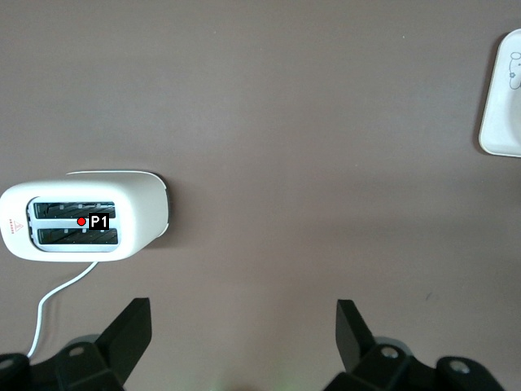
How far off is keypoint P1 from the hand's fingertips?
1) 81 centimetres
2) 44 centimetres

2) 44 centimetres

